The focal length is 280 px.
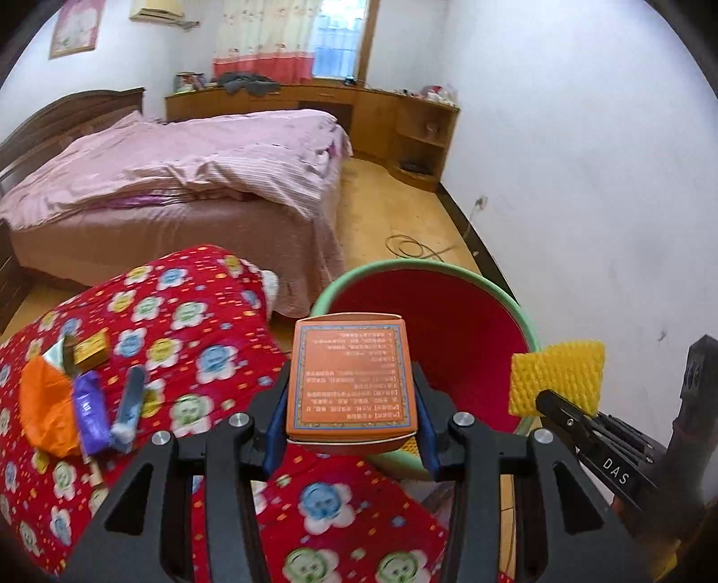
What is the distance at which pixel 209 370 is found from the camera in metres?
0.204

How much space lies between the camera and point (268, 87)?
7.083ft

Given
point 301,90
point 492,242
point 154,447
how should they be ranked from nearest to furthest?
point 154,447
point 492,242
point 301,90

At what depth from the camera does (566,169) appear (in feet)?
2.466

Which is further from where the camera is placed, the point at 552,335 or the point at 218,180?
the point at 552,335

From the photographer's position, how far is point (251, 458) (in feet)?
0.210

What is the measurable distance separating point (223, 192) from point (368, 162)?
2349 mm

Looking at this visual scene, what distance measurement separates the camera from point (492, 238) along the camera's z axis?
1.345 metres

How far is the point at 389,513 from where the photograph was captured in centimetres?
14.2

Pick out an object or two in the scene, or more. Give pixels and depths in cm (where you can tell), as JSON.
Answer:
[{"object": "small yellow box", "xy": [91, 352]}, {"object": "red flowered blanket", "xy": [202, 314], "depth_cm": 24.8}, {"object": "orange box", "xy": [351, 372], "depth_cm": 9.2}, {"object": "purple wrapper", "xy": [90, 412]}, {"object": "grey-blue tube", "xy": [130, 403], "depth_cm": 15.6}, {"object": "orange bag", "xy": [45, 408]}]

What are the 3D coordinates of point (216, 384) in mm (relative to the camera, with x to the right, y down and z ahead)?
(-113, 72, 197)

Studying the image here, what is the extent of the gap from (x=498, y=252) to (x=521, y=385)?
1.288 m

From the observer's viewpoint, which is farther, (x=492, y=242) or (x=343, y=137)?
(x=343, y=137)

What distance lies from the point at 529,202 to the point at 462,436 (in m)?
1.301

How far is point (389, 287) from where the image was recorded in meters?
0.330

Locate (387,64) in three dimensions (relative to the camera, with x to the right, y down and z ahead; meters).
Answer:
(0.363, -2.576, 2.252)

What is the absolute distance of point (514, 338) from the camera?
0.281 meters

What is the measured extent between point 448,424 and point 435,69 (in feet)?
10.808
